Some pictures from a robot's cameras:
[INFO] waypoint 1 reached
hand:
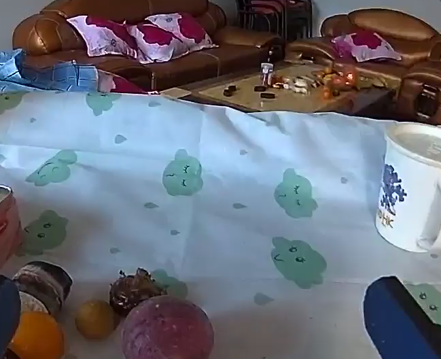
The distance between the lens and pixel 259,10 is 3.92 m.
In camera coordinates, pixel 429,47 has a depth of 3.23 m.
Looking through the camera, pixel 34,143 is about 0.46 m away.
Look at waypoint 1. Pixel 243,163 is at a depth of 0.46 m.
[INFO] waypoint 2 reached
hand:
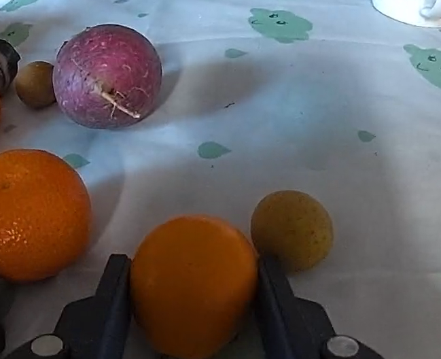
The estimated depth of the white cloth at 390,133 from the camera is 0.19 m.
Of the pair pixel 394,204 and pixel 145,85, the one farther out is pixel 145,85.
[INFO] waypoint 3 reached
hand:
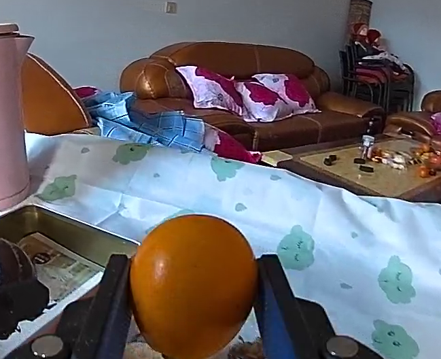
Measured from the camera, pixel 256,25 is 3.55 m away.
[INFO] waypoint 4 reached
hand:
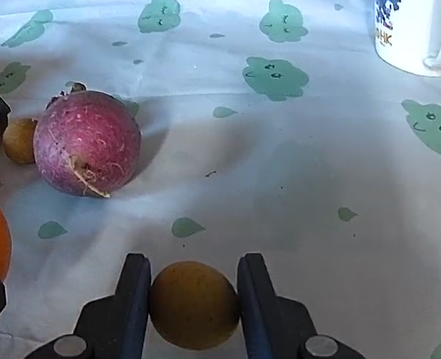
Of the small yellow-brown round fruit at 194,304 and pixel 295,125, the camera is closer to the small yellow-brown round fruit at 194,304.
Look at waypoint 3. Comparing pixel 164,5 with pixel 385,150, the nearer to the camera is pixel 385,150.
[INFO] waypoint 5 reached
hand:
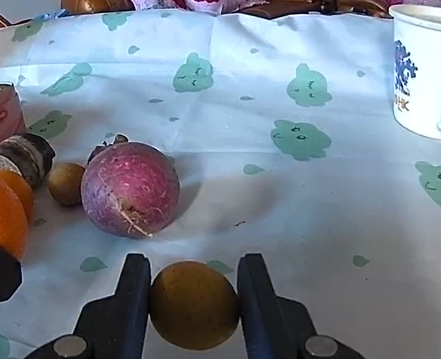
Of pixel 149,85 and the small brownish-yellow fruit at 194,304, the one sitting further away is pixel 149,85.
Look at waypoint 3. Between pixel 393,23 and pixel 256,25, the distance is 1.73 m.
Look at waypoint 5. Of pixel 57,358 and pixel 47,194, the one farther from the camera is pixel 47,194.
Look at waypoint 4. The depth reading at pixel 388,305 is 0.15 m.
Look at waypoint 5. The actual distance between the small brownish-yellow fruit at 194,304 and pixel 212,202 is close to 0.14 m.
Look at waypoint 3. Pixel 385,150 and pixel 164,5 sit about 1.91 m from each other.
